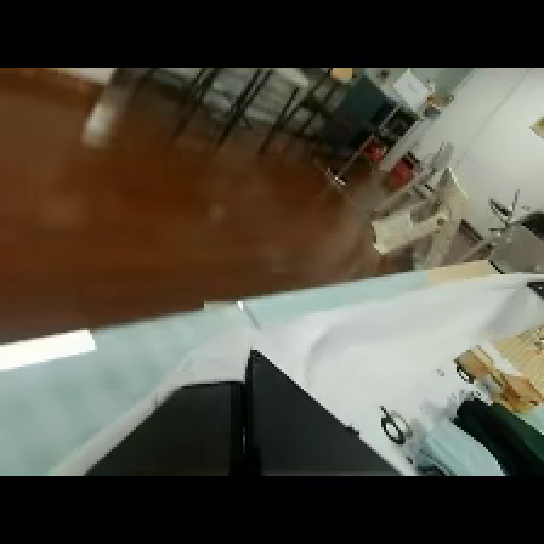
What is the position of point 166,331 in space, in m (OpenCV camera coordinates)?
(-0.142, 0.082, 0.951)

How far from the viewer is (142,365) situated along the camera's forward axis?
2.818 ft

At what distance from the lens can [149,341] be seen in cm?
90.9

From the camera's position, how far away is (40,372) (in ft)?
2.406

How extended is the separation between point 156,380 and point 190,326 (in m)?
0.165

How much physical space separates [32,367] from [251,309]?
524 millimetres

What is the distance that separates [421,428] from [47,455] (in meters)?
0.869

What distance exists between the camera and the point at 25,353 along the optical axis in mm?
744

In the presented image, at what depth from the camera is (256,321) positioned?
3.790 feet

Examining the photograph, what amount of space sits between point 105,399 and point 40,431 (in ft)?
0.351

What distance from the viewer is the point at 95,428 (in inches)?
28.76

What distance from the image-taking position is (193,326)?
1.008m

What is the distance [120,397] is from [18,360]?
0.141 metres

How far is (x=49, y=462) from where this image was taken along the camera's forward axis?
0.661 m

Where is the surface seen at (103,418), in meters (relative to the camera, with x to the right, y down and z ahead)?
(-0.192, 0.176, 0.747)

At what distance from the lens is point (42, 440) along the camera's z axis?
673 millimetres

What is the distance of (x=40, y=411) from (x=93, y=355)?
13.1 cm

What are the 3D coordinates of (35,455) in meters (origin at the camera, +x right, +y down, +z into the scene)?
(-0.246, 0.196, 0.656)
